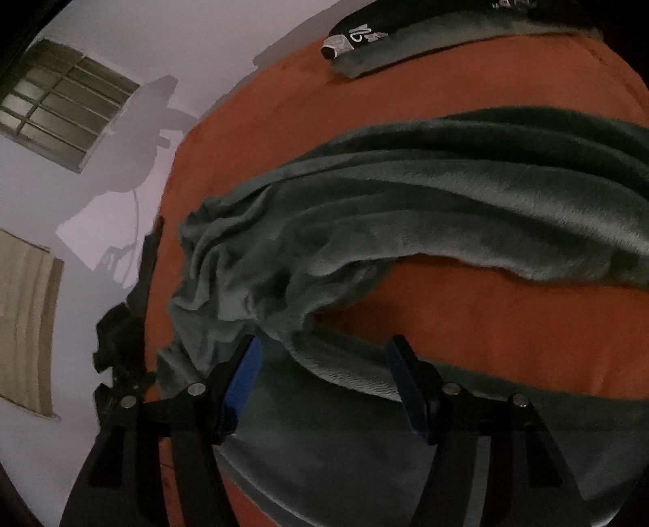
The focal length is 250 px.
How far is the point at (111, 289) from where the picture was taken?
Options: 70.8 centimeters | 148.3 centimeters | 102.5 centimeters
70.8 centimeters
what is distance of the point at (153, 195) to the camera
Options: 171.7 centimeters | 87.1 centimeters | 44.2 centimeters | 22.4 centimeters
87.1 centimeters
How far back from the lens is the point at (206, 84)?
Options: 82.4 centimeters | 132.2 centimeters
82.4 centimeters
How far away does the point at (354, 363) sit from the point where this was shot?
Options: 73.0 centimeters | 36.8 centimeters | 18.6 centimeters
18.6 centimeters
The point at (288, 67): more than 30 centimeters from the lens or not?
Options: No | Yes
Yes
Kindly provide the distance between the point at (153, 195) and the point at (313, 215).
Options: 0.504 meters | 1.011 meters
1.011 meters
